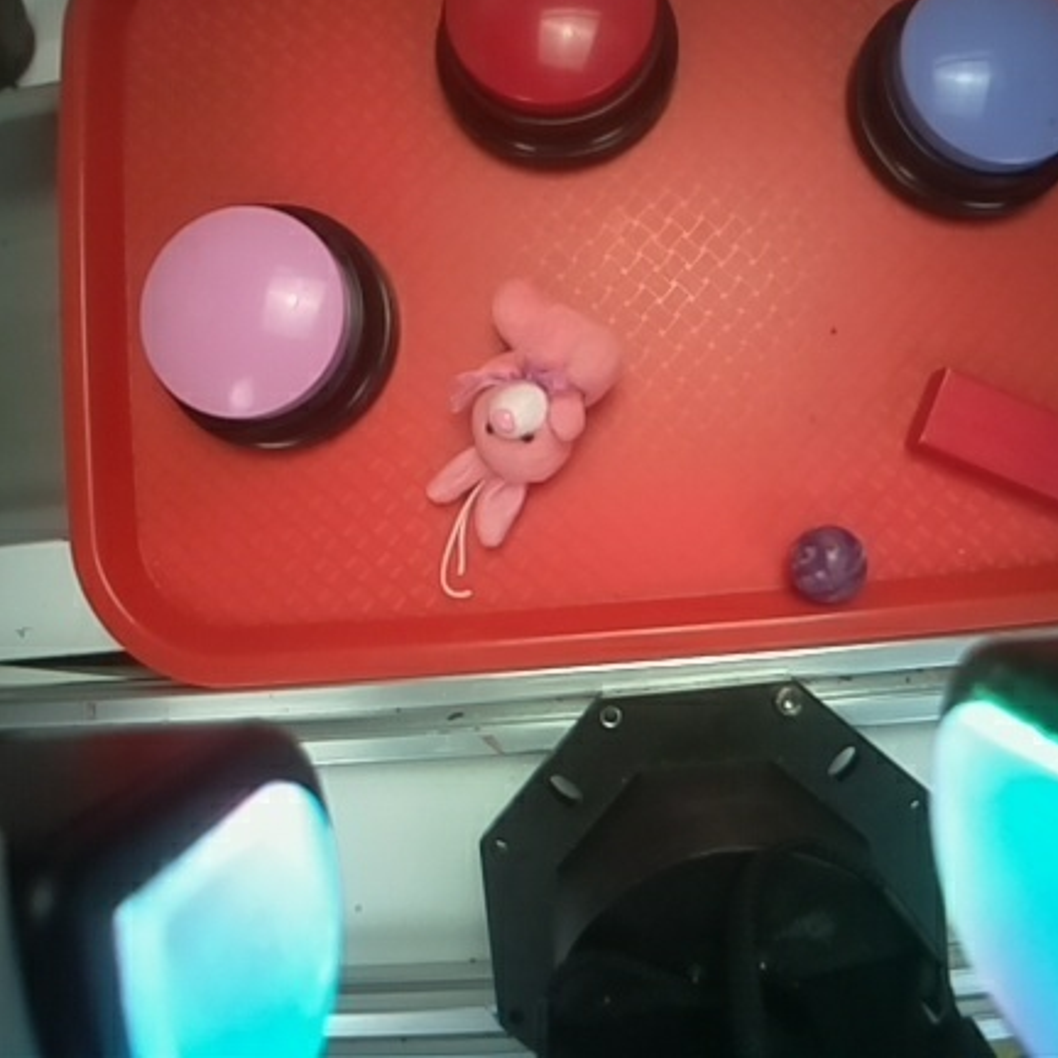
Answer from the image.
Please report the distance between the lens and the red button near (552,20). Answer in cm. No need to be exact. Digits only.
26
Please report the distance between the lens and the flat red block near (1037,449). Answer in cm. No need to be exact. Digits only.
28
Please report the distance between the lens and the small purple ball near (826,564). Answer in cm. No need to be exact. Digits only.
27
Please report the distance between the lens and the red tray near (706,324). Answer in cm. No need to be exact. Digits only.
29
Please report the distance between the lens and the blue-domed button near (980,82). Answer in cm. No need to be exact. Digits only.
26
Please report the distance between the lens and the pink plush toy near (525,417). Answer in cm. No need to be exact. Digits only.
25
